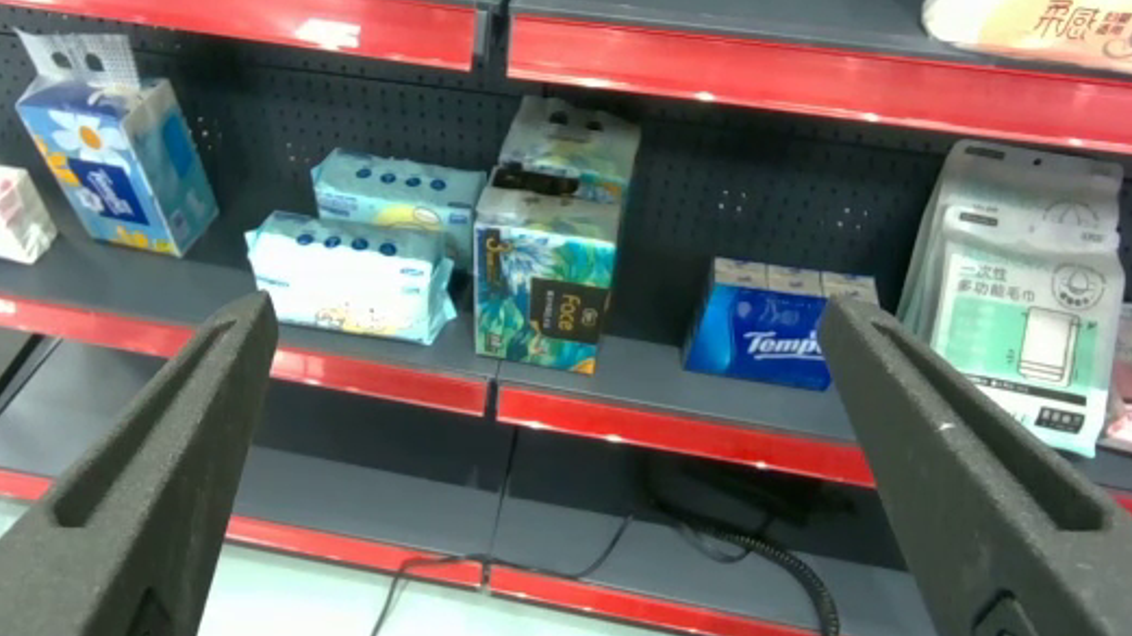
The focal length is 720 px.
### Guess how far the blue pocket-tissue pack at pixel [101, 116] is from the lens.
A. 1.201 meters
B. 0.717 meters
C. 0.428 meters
B

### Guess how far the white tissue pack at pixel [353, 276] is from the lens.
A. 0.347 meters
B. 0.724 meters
B

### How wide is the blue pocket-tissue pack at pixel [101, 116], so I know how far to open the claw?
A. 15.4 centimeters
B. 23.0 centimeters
A

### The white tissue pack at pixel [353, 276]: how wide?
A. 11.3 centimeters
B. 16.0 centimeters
A

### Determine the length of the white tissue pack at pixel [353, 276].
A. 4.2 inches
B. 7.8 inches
B

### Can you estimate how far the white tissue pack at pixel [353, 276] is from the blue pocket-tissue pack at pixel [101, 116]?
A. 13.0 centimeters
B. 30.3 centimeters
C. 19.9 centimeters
B

